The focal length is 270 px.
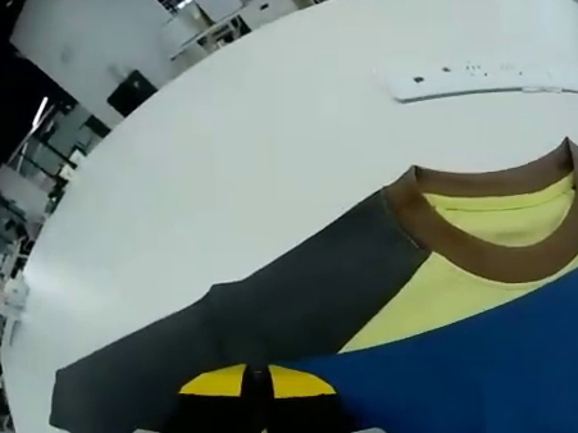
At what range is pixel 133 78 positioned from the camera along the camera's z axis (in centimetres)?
191.8

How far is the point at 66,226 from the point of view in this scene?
582 mm

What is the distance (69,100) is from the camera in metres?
2.17

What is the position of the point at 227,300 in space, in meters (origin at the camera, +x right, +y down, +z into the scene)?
(-0.039, 0.054, 0.165)

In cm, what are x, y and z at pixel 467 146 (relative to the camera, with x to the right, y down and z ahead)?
(11.9, -4.9, 14.8)

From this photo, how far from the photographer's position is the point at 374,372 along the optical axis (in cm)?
10.2

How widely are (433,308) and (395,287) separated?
0.073ft

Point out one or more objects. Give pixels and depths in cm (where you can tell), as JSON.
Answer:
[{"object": "grey sleeve", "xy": [236, 327], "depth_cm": 15.0}, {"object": "brown collar", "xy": [492, 218]}, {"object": "blue panel", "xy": [518, 352]}, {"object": "white power strip", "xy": [492, 74]}]

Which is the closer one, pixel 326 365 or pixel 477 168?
pixel 326 365

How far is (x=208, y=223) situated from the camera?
0.742ft

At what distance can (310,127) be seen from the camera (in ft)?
0.77

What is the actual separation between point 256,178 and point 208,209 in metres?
0.05

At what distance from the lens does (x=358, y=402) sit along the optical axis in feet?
0.32

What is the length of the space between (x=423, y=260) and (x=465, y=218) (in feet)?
0.11

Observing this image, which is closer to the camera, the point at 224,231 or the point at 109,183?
the point at 224,231

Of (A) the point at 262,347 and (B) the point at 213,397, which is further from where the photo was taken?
(A) the point at 262,347

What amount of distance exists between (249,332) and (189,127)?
0.35 m

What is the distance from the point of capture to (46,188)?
13.471ft
